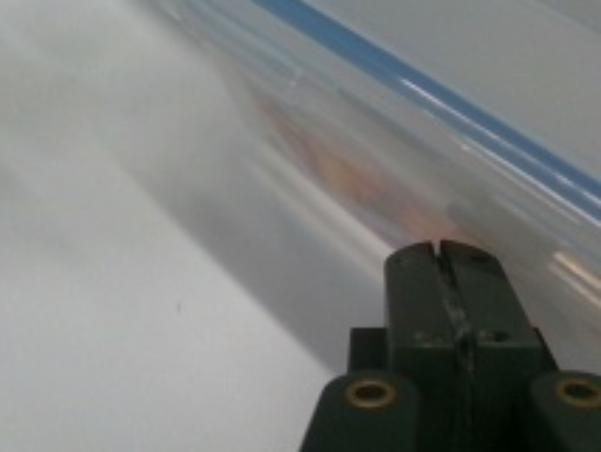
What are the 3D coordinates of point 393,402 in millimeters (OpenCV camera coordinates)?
(11, 20, 68)

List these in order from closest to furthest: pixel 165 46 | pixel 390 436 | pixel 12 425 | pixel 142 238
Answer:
pixel 390 436, pixel 12 425, pixel 142 238, pixel 165 46

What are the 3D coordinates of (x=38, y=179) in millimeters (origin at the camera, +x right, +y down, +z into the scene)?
(-85, -15, 216)

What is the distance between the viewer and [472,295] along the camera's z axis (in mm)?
87

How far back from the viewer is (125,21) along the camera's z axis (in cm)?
25.7

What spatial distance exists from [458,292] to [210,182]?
0.124 m

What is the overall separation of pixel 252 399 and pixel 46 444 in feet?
0.174

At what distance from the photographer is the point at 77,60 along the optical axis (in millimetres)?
248

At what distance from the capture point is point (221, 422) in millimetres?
154

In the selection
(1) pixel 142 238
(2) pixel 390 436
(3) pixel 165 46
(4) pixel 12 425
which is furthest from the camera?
(3) pixel 165 46

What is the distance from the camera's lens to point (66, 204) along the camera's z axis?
207mm

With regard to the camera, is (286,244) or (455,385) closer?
(455,385)

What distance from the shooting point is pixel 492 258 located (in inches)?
4.01

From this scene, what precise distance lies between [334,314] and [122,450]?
0.062 meters

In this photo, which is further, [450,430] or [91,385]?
[91,385]

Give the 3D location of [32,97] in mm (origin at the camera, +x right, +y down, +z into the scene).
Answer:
(-96, -46, 240)

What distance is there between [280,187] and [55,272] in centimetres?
7.1

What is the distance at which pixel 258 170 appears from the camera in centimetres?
19.8

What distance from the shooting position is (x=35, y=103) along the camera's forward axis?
0.239 meters

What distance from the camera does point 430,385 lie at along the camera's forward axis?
3.01 inches

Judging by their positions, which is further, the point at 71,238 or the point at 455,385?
the point at 71,238

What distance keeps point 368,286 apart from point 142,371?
0.064 meters

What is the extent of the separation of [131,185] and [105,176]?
0.034ft
